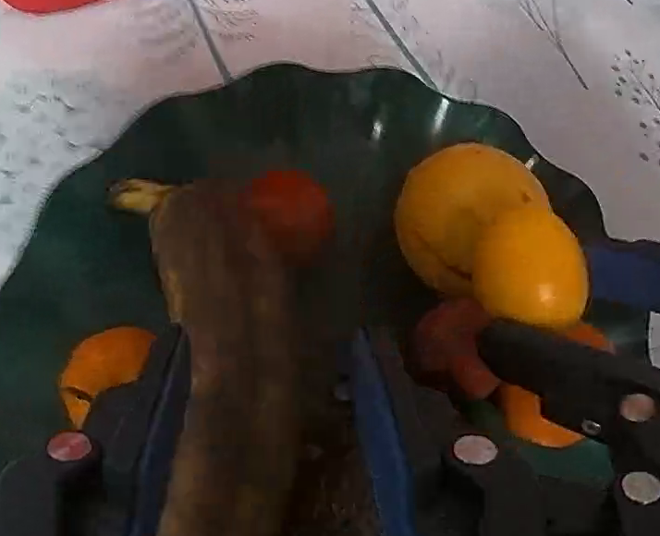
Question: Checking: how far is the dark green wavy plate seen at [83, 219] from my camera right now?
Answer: Somewhere near 7.0 inches.

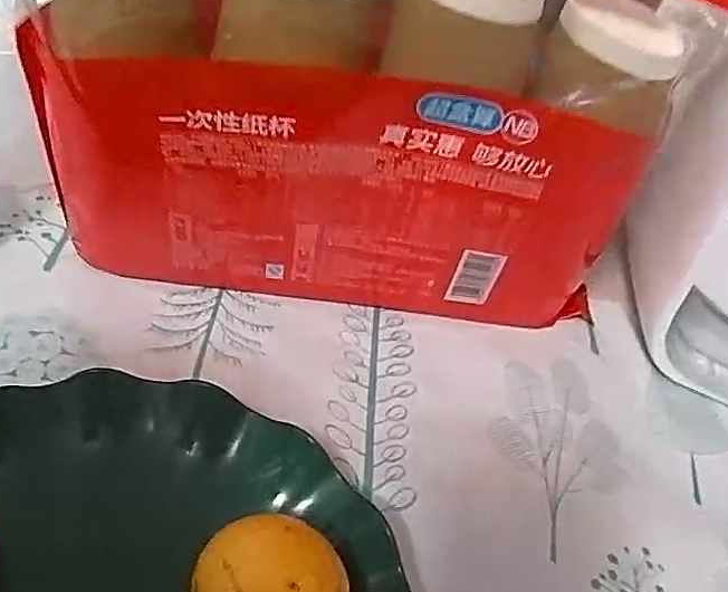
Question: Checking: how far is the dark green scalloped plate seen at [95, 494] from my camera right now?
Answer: Somewhere near 9.9 inches.

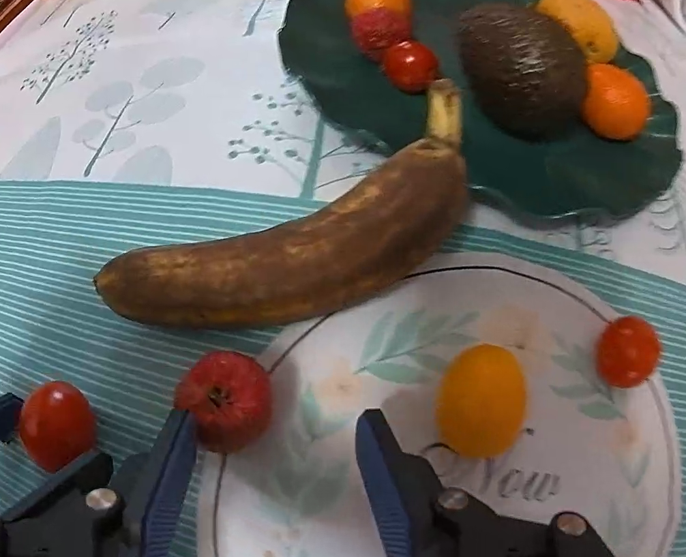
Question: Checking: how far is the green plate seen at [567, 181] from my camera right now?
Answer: Somewhere near 6.8 inches.

